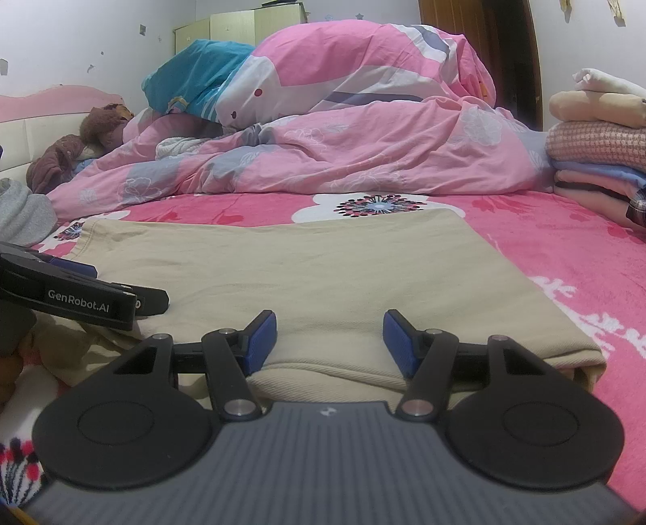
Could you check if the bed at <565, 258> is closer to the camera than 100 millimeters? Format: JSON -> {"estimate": false}
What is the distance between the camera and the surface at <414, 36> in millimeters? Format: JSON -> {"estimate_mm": 634}
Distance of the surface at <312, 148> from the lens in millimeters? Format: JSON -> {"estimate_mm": 616}
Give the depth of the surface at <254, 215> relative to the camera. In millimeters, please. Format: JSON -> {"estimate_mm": 460}
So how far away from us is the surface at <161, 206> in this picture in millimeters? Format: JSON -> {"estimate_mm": 583}
